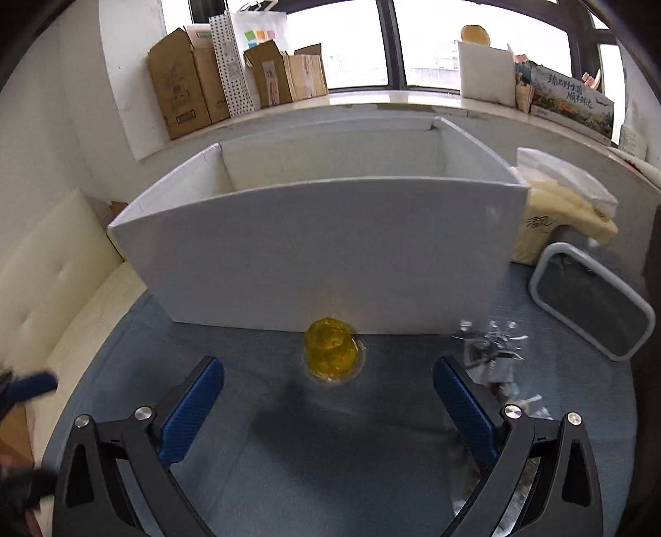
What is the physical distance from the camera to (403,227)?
0.383 ft

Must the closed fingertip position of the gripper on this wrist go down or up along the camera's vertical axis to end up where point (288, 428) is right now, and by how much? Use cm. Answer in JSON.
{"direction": "down", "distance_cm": 5.6}

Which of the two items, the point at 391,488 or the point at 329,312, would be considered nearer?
the point at 391,488

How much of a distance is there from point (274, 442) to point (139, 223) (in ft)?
0.563

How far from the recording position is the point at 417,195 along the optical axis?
103 mm

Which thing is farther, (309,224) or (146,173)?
(146,173)

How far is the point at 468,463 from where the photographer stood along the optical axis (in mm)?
107

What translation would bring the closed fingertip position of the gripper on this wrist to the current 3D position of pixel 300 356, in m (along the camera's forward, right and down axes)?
(0.055, -0.020, 0.017)

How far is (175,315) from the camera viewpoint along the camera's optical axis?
0.216 metres

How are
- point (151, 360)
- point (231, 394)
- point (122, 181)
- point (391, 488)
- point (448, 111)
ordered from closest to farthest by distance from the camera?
point (391, 488) < point (231, 394) < point (151, 360) < point (448, 111) < point (122, 181)

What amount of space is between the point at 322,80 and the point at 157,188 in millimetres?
752

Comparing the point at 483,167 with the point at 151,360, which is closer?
the point at 483,167

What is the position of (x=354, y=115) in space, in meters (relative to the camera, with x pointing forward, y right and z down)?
(0.337, 0.045, -0.269)

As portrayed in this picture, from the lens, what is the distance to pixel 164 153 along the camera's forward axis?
0.530m

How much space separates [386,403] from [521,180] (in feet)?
0.503

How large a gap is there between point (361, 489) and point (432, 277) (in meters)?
0.131

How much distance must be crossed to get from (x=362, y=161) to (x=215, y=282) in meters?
0.221

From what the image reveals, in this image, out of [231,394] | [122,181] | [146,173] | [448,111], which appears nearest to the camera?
[231,394]

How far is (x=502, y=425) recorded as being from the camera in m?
0.056

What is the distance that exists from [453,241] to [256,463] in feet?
0.572

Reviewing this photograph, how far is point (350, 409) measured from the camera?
0.149m

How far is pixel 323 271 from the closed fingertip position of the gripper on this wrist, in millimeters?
47

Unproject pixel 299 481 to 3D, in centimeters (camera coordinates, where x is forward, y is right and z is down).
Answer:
(11.9, -1.6, 11.8)

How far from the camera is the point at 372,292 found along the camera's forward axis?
0.152m

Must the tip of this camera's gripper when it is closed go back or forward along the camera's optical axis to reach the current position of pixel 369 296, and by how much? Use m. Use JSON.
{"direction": "forward", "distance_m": 0.026}

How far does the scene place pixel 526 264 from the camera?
0.677 feet

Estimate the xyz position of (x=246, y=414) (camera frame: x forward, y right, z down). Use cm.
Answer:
(15.5, -5.5, 9.0)
